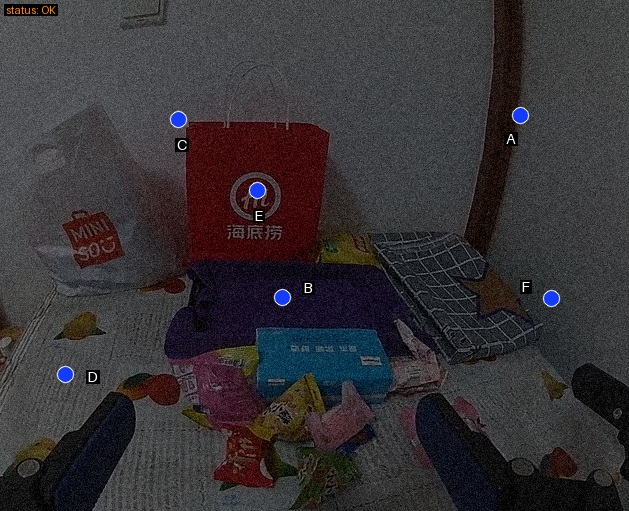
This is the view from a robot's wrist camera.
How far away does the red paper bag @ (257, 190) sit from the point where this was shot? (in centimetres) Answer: 54.7
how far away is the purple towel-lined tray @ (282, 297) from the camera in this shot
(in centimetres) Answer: 56.2
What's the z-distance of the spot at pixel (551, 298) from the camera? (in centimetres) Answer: 61.2
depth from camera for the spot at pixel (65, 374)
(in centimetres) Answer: 33.3
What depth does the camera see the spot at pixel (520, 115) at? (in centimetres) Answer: 66.8
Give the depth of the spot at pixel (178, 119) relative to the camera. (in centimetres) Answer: 56.7
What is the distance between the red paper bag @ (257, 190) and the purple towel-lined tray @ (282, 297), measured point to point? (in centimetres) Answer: 18.6
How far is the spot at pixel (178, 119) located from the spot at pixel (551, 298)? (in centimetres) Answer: 85.3
